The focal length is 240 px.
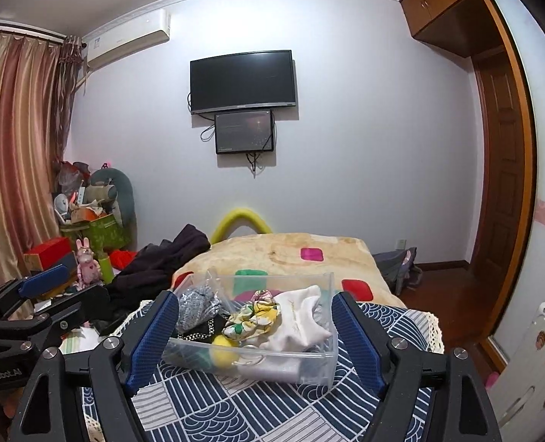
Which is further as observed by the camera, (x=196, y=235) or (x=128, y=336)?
(x=196, y=235)

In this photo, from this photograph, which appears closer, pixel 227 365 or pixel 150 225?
pixel 227 365

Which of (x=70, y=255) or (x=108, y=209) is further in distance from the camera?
(x=108, y=209)

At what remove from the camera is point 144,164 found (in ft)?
5.349

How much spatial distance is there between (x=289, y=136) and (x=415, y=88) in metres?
1.132

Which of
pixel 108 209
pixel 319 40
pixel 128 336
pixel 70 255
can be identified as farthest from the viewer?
pixel 108 209

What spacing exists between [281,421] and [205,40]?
206.4 cm

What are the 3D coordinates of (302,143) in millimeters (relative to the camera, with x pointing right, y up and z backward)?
(212, 540, -1567)

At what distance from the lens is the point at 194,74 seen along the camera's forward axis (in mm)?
1386

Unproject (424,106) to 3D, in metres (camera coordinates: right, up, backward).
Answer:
(1.217, 0.923, -1.422)

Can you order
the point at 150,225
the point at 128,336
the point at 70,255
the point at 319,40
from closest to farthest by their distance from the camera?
1. the point at 128,336
2. the point at 70,255
3. the point at 319,40
4. the point at 150,225

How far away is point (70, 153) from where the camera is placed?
1.593 m

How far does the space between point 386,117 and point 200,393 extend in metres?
1.843

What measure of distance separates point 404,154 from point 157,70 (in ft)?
6.598

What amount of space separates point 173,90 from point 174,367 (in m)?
1.805

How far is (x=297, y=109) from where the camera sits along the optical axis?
1.505 metres

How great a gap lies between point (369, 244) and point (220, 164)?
50.38 inches

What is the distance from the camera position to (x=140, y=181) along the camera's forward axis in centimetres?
166.7

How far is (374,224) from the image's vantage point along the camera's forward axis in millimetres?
1699

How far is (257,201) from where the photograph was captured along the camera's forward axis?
1.690 metres

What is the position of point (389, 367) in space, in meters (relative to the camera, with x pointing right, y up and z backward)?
(0.044, -0.052, -0.067)

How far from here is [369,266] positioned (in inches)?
32.49

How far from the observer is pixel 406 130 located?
1490 mm
